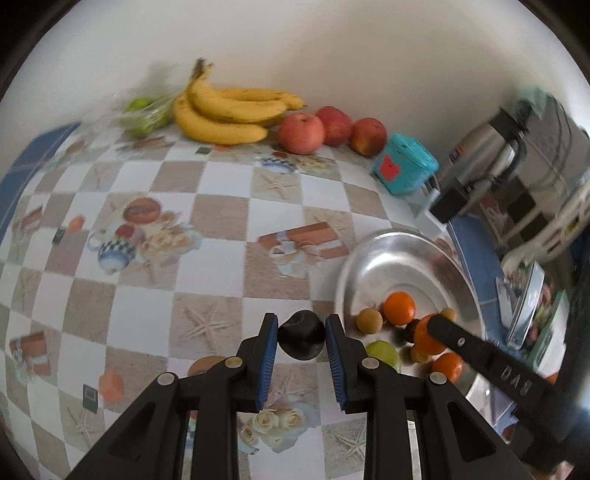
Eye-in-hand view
Does the checkered tablecloth seen at x=221, y=221 appear deeper in the image than point x=285, y=102? True or false? Answer: false
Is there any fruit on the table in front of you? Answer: Yes, there is.
Which of point x=361, y=310 and point x=215, y=343 is at the greater distance from the camera? Answer: point x=361, y=310
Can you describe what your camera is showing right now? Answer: A black gripper holds a dark, shiny, rounded object over a table with a checked, patterned cloth, where there are bananas, reddish fruits, a small teal container and a metal dish of assorted round fruits.
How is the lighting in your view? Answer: The scene is lit by soft, fairly dim light, with darker areas toward the right side.
